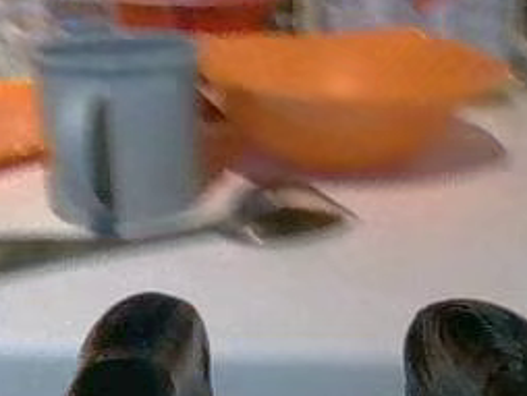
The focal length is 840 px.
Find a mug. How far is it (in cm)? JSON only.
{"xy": [115, 94], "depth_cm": 35.7}
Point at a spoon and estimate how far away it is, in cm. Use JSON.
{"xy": [268, 214], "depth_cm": 39.6}
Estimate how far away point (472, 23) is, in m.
0.569
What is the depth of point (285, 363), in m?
0.284
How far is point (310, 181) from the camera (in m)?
0.444
